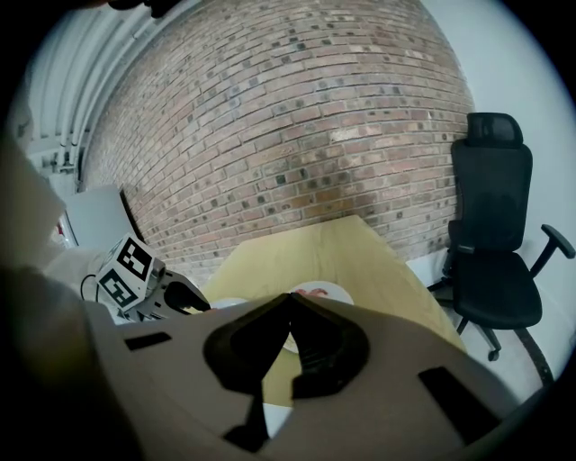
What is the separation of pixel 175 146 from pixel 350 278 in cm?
99.4

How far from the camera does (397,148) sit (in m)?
0.461

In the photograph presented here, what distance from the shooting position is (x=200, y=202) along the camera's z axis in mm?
676

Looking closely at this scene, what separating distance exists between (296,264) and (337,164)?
0.444 m

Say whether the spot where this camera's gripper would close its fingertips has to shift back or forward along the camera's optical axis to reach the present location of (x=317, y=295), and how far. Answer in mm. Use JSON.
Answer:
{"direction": "forward", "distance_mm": 149}

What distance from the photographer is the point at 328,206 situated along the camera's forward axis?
61.0 cm

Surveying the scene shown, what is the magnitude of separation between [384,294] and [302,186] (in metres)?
0.503

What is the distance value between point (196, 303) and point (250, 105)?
0.729 meters

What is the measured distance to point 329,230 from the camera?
1.741 ft

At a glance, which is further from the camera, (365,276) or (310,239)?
(310,239)

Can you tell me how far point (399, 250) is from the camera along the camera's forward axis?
0.652 meters

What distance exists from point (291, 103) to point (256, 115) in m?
0.159

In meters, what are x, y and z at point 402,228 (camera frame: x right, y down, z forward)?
(0.604, 0.009, 0.599)

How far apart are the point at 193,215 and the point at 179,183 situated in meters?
0.211

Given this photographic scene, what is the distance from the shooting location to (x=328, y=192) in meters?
0.585

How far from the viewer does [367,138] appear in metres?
0.470

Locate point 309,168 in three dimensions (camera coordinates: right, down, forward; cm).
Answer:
(8.6, -24.9, 55.5)

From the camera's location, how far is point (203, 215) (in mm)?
707

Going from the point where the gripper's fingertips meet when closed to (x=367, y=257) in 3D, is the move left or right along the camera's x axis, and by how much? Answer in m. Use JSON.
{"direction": "right", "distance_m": 0.209}

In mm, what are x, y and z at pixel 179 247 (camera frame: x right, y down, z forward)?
(-812, 153, 838)

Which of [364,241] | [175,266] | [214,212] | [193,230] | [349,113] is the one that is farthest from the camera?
[175,266]

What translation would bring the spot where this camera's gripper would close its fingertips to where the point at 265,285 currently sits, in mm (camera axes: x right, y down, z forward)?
(-58, 107, 238)

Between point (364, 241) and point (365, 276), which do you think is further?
point (364, 241)

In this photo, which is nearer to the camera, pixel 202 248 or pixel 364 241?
pixel 364 241

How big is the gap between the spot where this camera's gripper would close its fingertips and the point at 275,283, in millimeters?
258

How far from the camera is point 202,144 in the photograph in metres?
0.550

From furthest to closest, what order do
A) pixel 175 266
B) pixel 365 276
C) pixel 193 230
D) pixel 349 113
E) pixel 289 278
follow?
pixel 175 266 > pixel 193 230 > pixel 349 113 > pixel 289 278 > pixel 365 276
